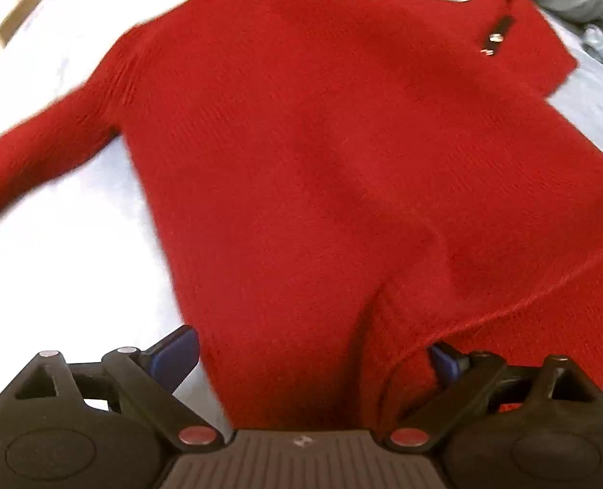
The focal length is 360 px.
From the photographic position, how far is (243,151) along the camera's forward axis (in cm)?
19.0

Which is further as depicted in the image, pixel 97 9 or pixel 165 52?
pixel 97 9

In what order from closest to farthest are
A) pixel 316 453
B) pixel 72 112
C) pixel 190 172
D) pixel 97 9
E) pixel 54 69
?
pixel 316 453, pixel 190 172, pixel 72 112, pixel 54 69, pixel 97 9

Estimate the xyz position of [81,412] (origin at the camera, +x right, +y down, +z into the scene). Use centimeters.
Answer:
(-4.5, 3.4, 5.7)

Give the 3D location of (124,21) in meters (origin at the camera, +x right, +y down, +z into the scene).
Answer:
(-0.211, -0.263, 0.327)

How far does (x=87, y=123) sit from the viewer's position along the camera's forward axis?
0.232m

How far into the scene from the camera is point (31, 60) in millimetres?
306

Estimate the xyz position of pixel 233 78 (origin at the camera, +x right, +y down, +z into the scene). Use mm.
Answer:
(-44, -106, 209)

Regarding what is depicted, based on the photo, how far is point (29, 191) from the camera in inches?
9.16

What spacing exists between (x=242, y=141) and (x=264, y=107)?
25 millimetres

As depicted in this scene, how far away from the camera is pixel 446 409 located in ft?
0.219

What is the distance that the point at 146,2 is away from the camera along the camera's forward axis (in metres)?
0.350

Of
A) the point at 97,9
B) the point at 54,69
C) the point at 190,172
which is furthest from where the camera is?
the point at 97,9

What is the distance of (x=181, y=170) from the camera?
19.9cm

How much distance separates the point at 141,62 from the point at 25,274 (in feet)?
0.599

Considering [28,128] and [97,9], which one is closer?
[28,128]

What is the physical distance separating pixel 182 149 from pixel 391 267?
14.1 cm

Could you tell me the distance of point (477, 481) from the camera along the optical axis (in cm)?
4.5

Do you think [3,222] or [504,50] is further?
[504,50]

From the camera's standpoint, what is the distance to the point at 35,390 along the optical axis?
68 millimetres

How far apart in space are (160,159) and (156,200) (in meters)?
0.027

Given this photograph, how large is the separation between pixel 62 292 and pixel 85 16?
406 mm

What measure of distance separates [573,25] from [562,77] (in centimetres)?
22.3
